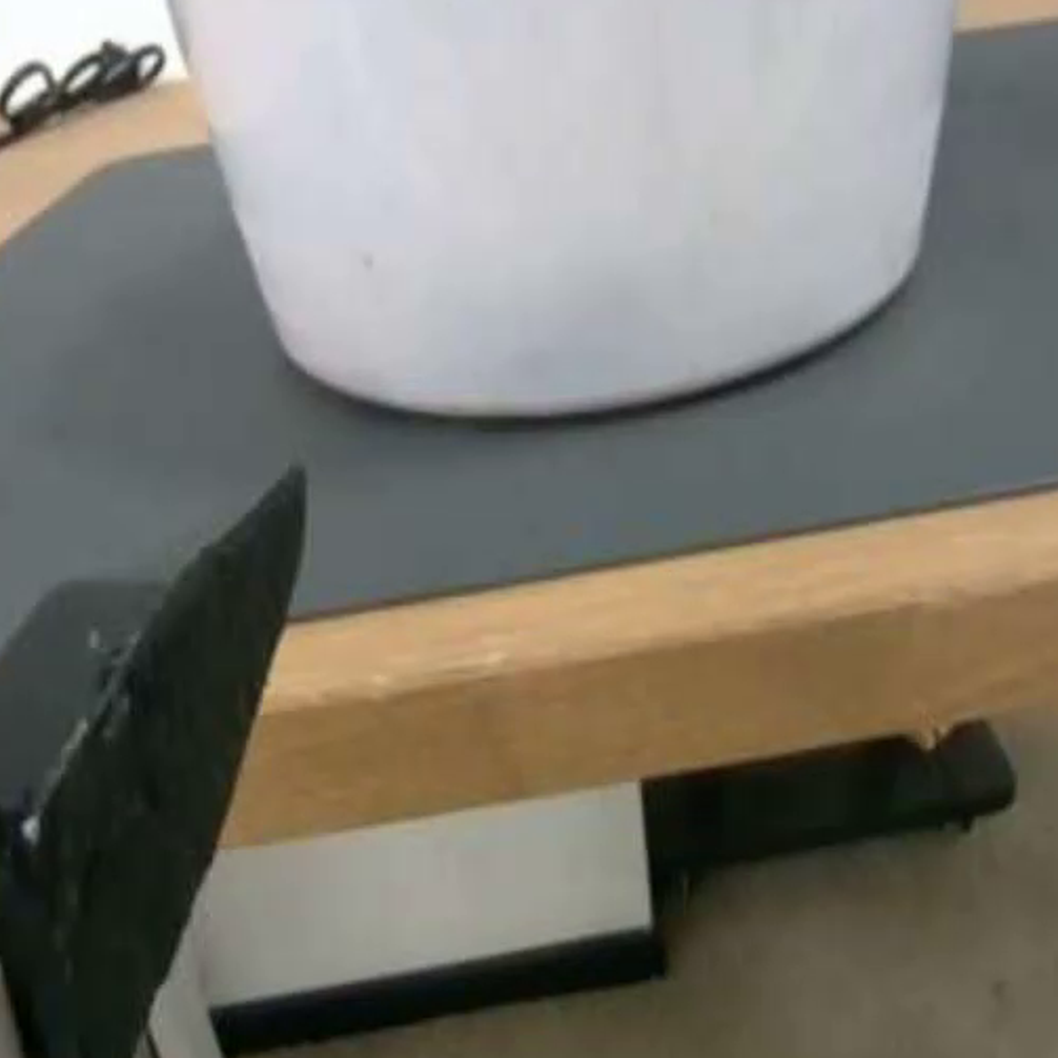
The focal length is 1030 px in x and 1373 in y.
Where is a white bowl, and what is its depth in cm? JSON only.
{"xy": [571, 106], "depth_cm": 21.5}
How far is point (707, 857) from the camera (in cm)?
120.4
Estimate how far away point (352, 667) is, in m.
0.187
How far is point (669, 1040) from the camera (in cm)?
106.8
